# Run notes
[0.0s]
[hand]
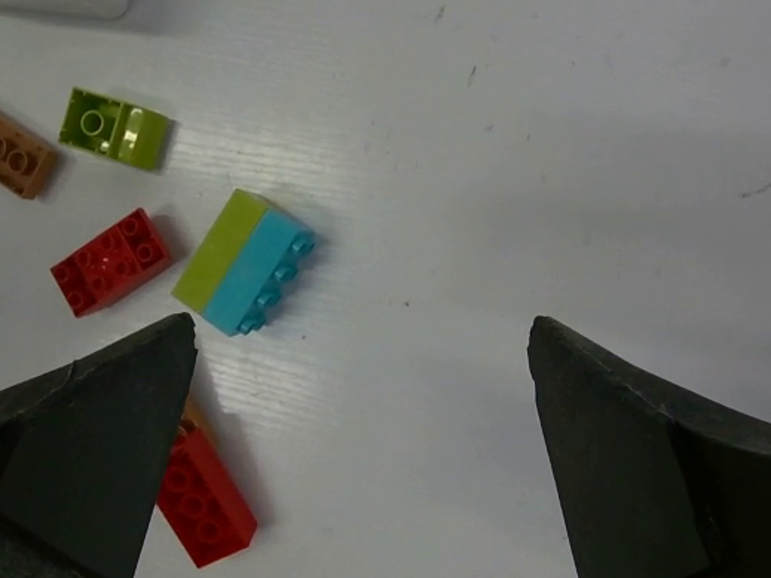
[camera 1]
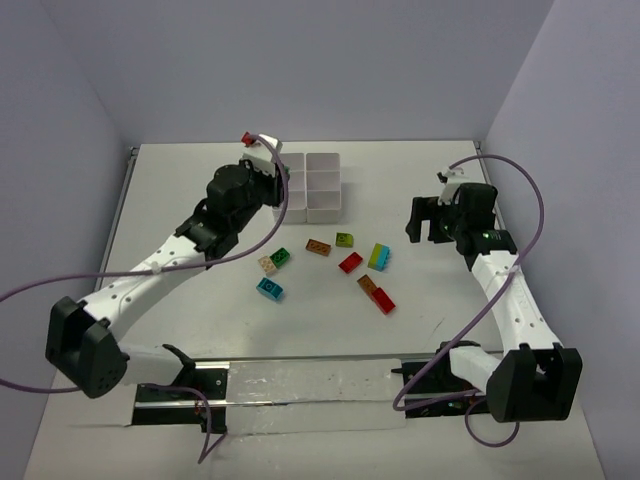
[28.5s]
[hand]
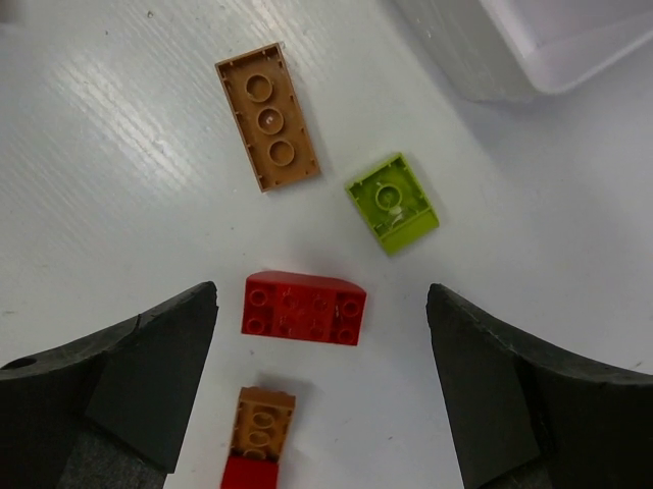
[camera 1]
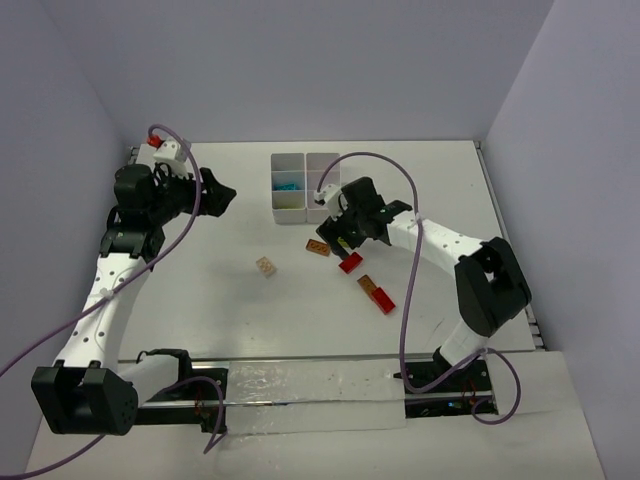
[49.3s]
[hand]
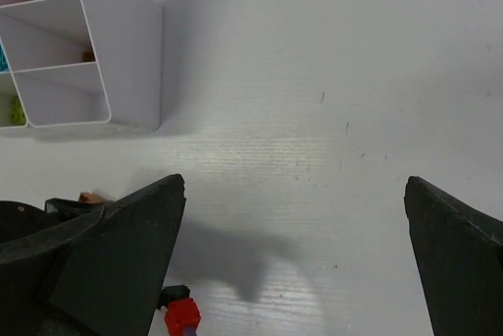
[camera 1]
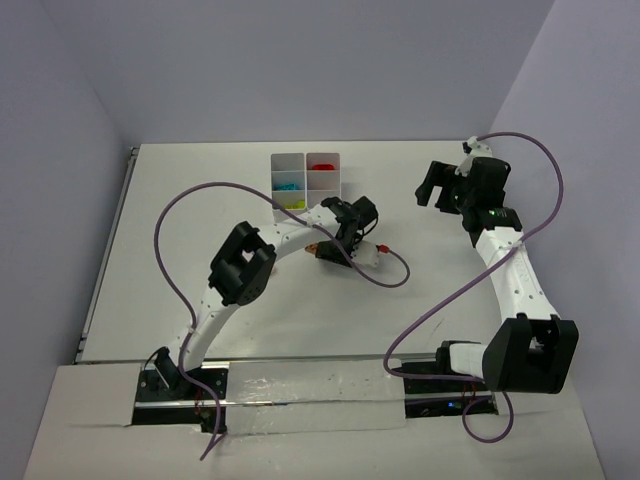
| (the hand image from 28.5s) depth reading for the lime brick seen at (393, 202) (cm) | 20 |
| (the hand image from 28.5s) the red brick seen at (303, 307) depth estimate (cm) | 21 |
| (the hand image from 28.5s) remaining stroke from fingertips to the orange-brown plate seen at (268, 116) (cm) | 9 |
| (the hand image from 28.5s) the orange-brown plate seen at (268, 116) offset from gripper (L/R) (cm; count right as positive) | -3 |
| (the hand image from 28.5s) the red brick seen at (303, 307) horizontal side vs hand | left |
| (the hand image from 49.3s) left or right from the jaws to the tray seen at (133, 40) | left |
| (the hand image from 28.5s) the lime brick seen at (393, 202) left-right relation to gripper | right |
